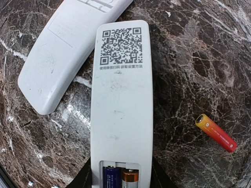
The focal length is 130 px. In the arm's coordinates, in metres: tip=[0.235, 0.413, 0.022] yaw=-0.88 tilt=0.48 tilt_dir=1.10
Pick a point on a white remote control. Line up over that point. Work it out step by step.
White remote control: at (121, 98)
Where the gripper would land: (122, 162)
Gap right in the image ≈ 0.005 m
Gap up in the image ≈ 0.049 m
Image right, in the arm's axes = (cos(yaw), sin(yaw)) = (cos(-0.88), sin(-0.88)) = (0.637, -0.771)
Image up, in the arm's axes = (-sin(yaw), cos(yaw)) = (0.771, 0.637)
Move = gap right * image right + gap up * image up = 0.005 * (0.637, -0.771) + 0.049 * (0.771, 0.637) = (0.041, 0.027) m
New position = tip + move = (0.235, 0.413) + (0.041, 0.027) = (0.276, 0.440) m
Distance to move = sqrt(0.041^2 + 0.027^2) = 0.049 m
Lined up before the move (within 0.02 m)? 0.049 >= 0.02, so no
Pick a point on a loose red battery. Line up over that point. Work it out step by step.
Loose red battery: at (216, 132)
Where the gripper would land: (122, 162)
Gap right in the image ≈ 0.069 m
Gap up in the image ≈ 0.024 m
Image right, in the arm's axes = (cos(yaw), sin(yaw)) = (cos(-0.88), sin(-0.88)) = (0.637, -0.771)
Image up, in the arm's axes = (-sin(yaw), cos(yaw)) = (0.771, 0.637)
Move = gap right * image right + gap up * image up = 0.069 * (0.637, -0.771) + 0.024 * (0.771, 0.637) = (0.062, -0.038) m
New position = tip + move = (0.235, 0.413) + (0.062, -0.038) = (0.297, 0.375) m
Distance to move = sqrt(0.062^2 + (-0.038)^2) = 0.073 m
Lined up before the move (within 0.02 m)? 0.073 >= 0.02, so no
